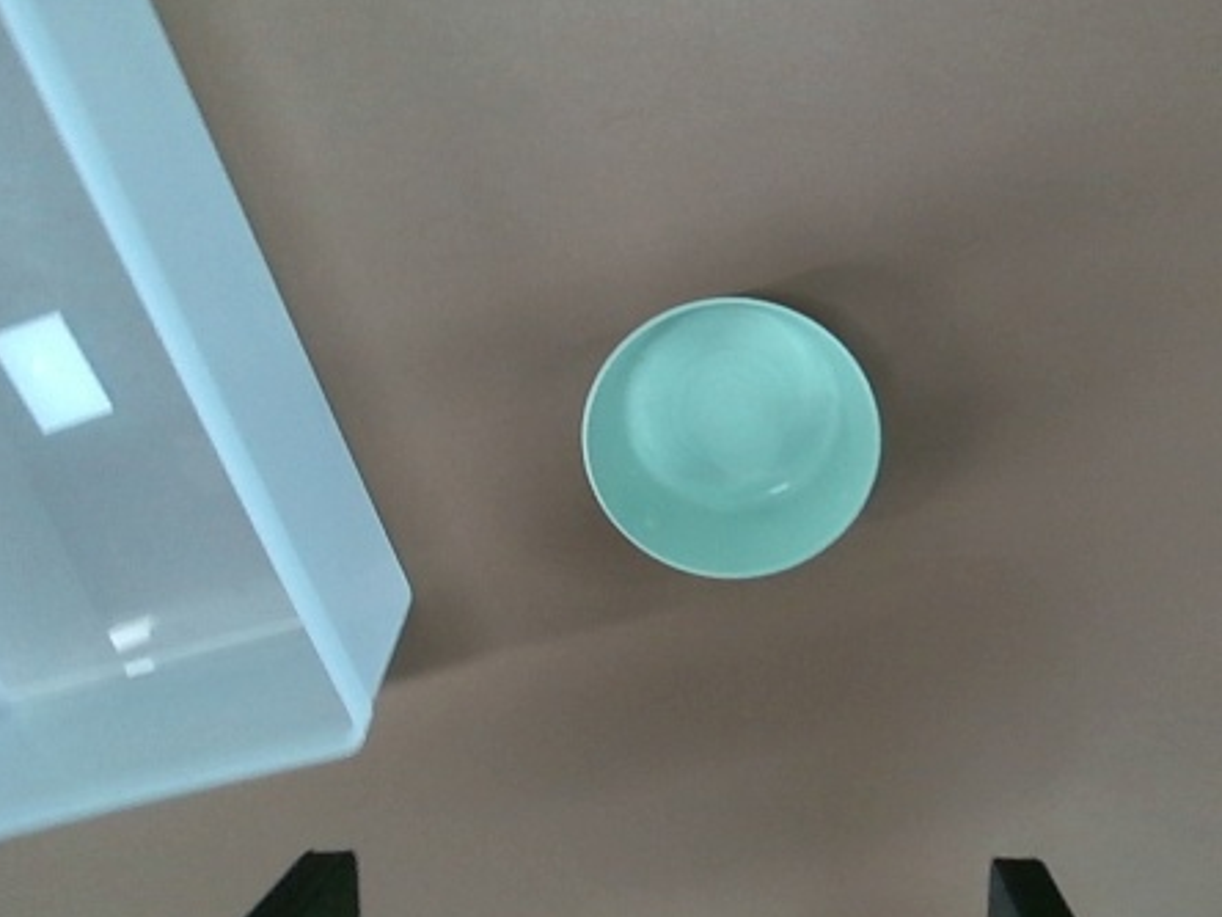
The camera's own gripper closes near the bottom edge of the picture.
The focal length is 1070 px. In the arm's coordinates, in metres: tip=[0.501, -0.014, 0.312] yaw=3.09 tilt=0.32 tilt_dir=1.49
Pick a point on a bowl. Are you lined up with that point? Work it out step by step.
Bowl: pixel (733, 439)
Spot straight below the gripper: (726, 323)
Error right in the image ≈ 0.002 m
Error up in the image ≈ -0.053 m
Image right, in the arm's axes = (cos(yaw), sin(yaw)) = (cos(3.09), sin(3.09)) = (-0.999, 0.052)
Image up, in the arm's axes = (-sin(yaw), cos(yaw)) = (-0.052, -0.999)
Move = error right × image right + error up × image up = 0.002 × (-0.999, 0.052) + (-0.053) × (-0.052, -0.999) = (0.001, 0.053) m
Target = tip + move = (0.501, -0.014) + (0.001, 0.053) = (0.502, 0.039) m
Distance to move = √(0.001² + 0.053²) = 0.053 m
Lined up (within 0.02 m)? 0.053 ≥ 0.02, so no
